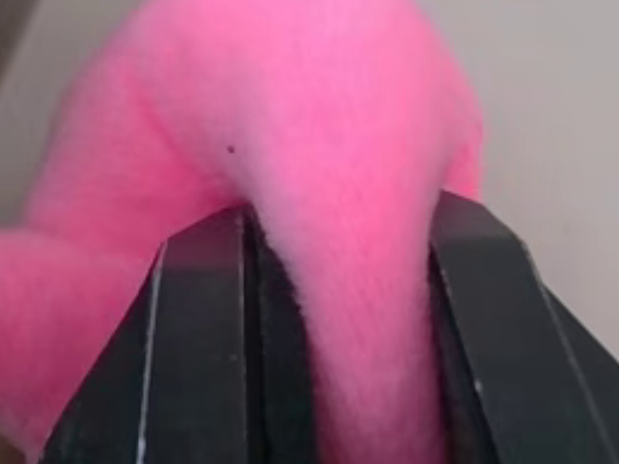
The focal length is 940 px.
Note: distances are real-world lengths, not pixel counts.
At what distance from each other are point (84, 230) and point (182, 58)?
0.078ft

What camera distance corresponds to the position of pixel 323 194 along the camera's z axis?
0.070 metres

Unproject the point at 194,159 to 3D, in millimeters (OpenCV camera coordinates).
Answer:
(-12, -7, 94)

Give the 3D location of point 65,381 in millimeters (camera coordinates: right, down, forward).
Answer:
(-24, 15, 93)

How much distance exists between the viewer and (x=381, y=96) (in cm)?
7.5

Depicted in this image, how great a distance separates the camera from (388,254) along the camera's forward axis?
0.225 ft

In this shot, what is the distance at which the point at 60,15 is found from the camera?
0.153m

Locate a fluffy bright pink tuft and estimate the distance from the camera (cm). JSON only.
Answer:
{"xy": [273, 125], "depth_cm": 7.5}

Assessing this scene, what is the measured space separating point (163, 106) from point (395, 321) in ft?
0.129

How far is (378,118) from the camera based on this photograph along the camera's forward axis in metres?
0.074

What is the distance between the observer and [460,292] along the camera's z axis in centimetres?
6.7

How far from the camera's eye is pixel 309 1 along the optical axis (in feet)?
0.264

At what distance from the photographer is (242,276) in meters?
0.070
